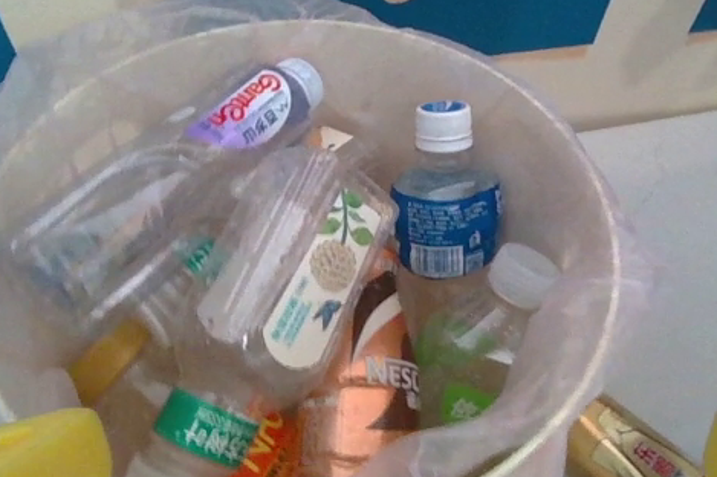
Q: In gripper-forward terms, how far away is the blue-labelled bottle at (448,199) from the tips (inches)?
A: 8.8 in
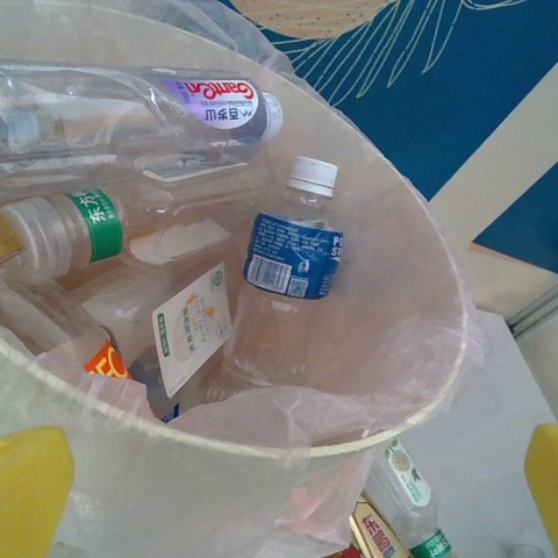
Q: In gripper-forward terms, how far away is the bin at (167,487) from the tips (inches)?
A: 0.9 in
